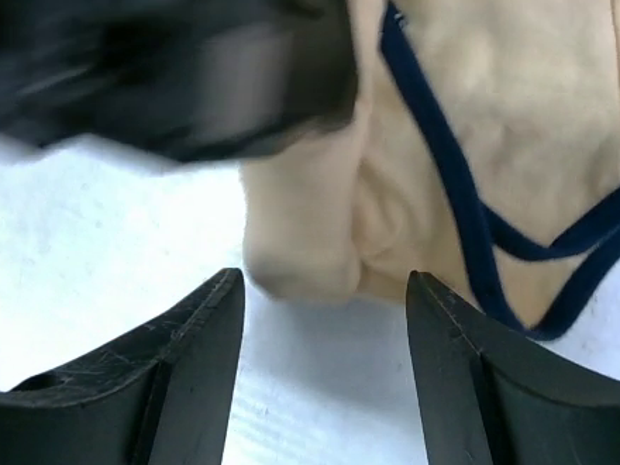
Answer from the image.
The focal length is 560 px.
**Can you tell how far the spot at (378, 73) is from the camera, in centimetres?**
14.6

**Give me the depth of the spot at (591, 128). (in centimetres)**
13.8

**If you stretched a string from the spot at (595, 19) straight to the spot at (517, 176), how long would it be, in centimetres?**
4.3

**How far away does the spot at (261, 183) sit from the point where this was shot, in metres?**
0.139

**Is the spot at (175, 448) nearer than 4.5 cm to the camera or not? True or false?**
false

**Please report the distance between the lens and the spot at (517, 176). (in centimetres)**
14.7

